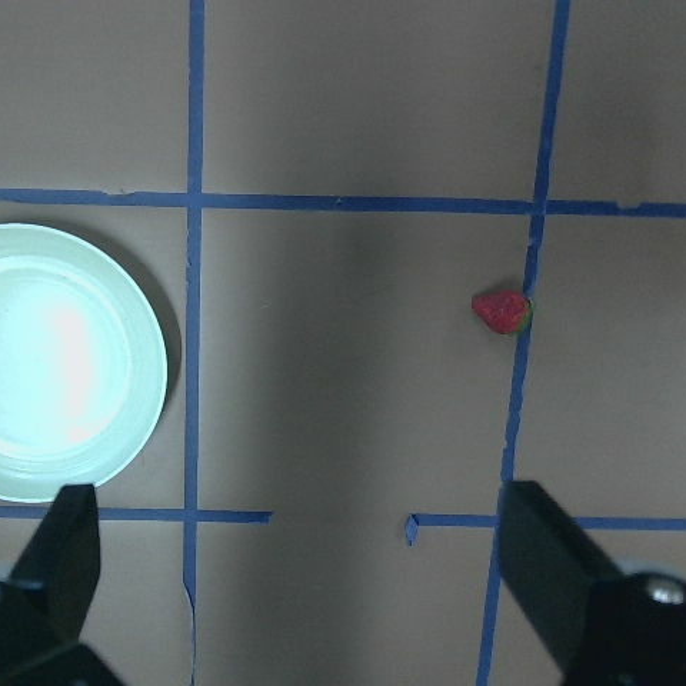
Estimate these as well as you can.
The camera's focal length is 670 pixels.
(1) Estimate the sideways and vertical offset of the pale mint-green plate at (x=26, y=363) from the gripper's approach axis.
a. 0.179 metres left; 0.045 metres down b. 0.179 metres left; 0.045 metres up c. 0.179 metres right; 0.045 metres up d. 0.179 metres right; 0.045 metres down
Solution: a
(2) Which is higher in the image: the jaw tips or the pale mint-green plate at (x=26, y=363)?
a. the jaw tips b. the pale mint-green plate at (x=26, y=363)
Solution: b
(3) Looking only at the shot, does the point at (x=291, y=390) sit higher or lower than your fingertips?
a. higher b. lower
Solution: a
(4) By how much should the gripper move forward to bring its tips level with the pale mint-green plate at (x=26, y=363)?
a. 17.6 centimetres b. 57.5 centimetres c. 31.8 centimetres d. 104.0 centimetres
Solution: c
